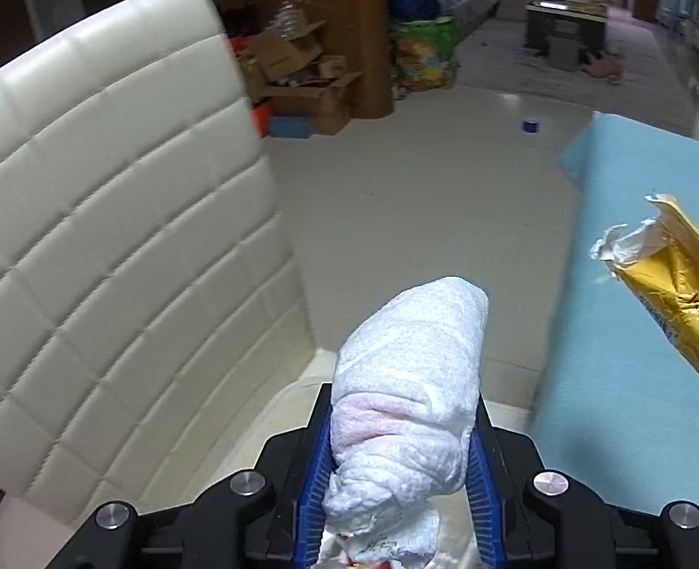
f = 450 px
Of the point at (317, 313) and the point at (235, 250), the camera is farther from the point at (317, 313).
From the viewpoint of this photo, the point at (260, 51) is 1882 mm away.
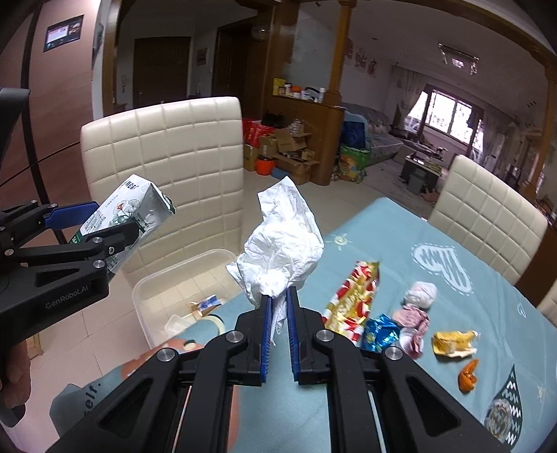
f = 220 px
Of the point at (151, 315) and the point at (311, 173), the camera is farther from the point at (311, 173).
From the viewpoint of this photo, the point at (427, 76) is 3626 mm away.
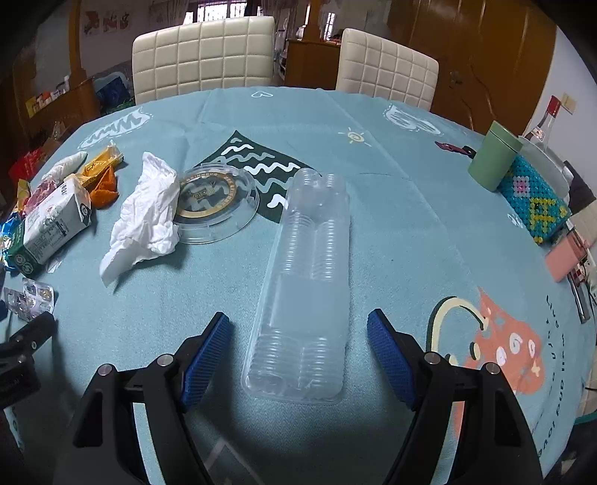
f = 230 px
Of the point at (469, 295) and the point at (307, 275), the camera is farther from the point at (469, 295).
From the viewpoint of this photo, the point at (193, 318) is 122 mm away.
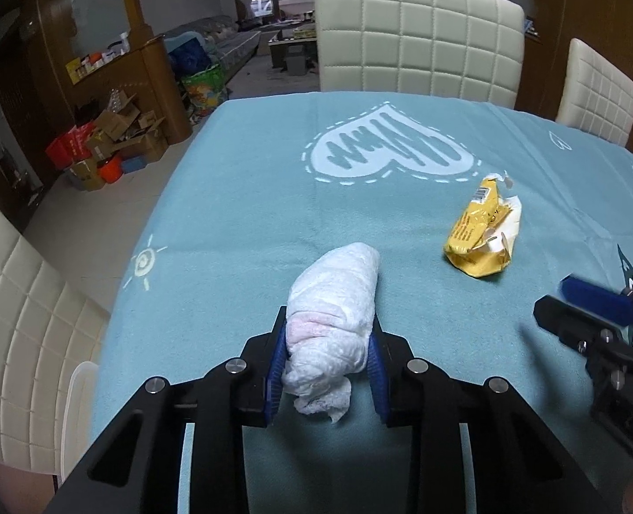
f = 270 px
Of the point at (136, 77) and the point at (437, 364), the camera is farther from the point at (136, 77).
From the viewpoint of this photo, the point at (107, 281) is 1114 mm away.
